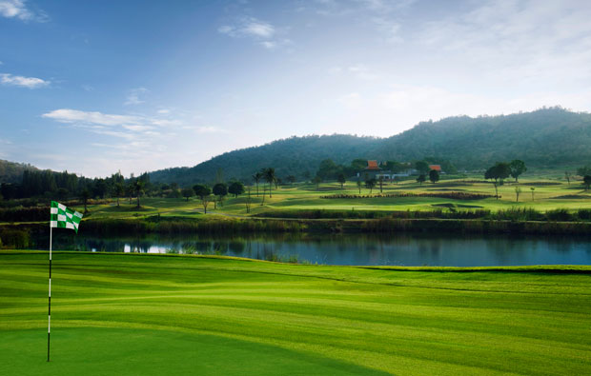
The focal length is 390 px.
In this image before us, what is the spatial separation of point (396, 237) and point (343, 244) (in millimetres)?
7584

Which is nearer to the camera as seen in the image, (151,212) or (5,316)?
(5,316)

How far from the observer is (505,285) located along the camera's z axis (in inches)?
489

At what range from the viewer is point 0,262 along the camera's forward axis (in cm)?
2028

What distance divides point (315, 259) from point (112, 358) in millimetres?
29239

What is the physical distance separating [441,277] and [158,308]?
10.4 metres

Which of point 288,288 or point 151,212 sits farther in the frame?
point 151,212

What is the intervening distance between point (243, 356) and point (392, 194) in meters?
69.1

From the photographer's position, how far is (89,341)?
23.9ft

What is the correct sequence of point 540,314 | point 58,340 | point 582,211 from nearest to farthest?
point 58,340
point 540,314
point 582,211

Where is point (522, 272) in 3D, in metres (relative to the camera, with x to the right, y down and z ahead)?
(8.15, 3.04, 13.93)

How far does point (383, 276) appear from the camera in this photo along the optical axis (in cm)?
1612

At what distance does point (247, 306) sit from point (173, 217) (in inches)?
2077

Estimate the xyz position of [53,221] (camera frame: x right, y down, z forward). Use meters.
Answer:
(-4.73, 0.65, 7.61)

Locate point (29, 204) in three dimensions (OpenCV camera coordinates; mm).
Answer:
(-53223, 3237, 77625)

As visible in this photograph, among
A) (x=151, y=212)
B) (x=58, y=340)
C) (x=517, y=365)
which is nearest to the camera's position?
(x=517, y=365)

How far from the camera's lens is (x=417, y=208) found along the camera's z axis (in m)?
57.1

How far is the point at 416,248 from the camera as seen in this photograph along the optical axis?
3919 cm

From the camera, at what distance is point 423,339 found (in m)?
7.52

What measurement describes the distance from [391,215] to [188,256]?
37013mm

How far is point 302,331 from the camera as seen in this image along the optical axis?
26.2ft

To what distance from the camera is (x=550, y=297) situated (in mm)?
10461

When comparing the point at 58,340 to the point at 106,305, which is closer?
the point at 58,340
